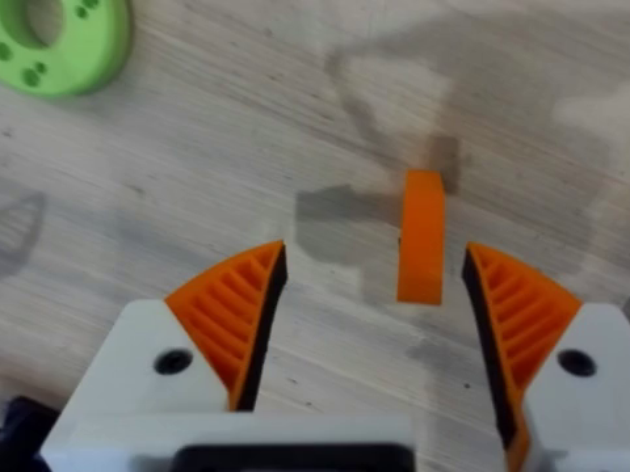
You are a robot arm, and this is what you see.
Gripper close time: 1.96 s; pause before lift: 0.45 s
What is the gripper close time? 1.96 s
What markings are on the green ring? It has small dark green round spots or holes in clusters.
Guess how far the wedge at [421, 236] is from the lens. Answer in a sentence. It's about 8.2 inches away.
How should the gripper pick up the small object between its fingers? Center the fingers around it, then close them gently on its long sides.
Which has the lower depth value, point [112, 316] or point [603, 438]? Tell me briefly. Closer: point [603, 438]
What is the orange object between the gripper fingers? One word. Block
